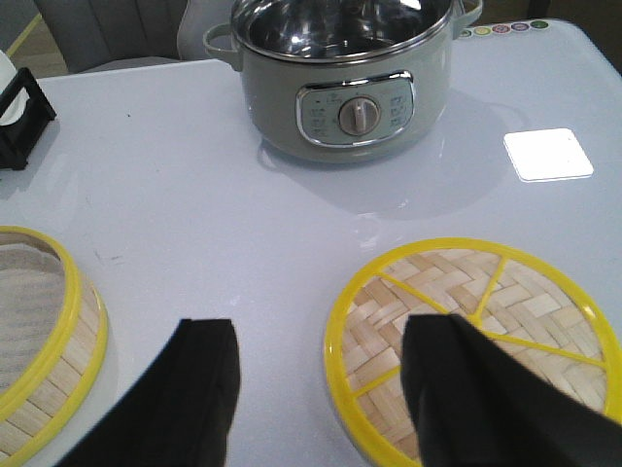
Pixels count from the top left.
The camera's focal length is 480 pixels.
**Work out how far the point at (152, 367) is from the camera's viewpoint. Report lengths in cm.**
~8.7 centimetres

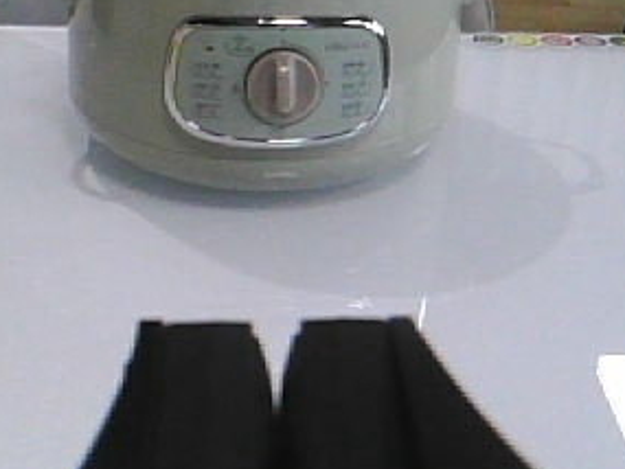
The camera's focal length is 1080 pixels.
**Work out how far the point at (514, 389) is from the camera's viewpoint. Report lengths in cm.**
~49.6 centimetres

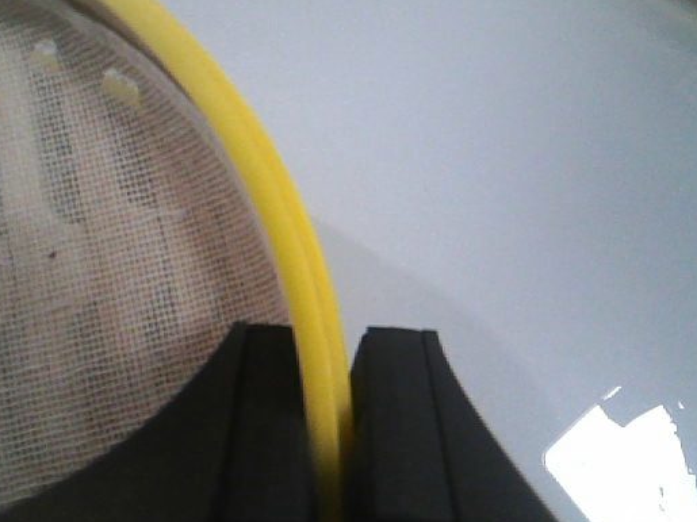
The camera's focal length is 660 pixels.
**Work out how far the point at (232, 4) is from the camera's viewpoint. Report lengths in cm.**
~27.0 centimetres

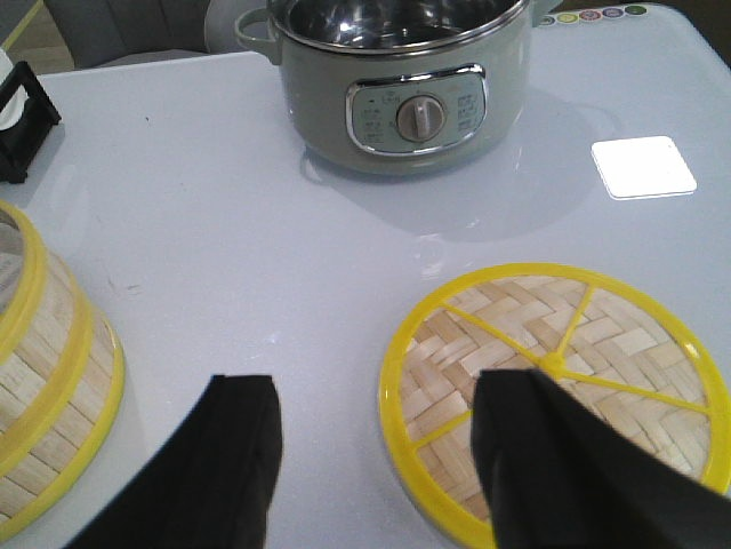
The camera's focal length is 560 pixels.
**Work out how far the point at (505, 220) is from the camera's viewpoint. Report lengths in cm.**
~50.6 centimetres

